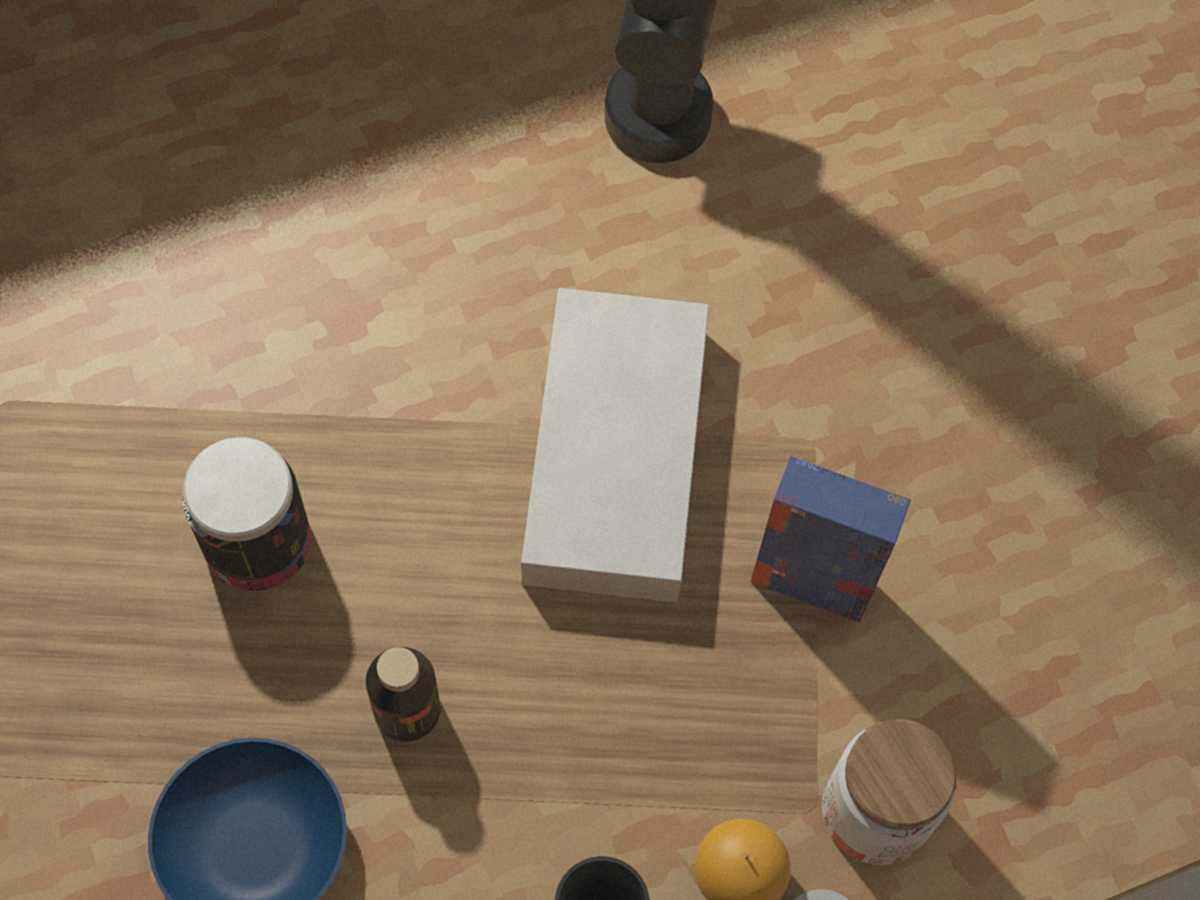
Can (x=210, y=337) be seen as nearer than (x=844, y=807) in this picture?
No

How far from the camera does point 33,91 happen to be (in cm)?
176.7

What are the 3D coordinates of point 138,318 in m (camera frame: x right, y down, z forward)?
(-0.395, -0.113, 1.678)

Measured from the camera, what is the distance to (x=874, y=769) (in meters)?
1.41

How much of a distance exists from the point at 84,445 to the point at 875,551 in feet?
2.17

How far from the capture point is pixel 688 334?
162.7 centimetres

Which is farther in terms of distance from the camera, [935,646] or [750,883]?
[935,646]

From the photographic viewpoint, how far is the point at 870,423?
1656 mm

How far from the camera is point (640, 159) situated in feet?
5.74

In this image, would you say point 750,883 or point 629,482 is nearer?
point 750,883

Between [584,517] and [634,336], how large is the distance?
0.548ft

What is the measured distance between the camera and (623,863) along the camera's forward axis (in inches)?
54.60

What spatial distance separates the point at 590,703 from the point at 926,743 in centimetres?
27.6

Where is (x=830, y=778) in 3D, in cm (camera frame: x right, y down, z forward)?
(17.6, 25.0, 149.4)

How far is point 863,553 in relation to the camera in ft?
4.78

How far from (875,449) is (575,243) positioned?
31.9 centimetres

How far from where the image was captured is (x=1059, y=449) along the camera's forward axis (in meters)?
1.65
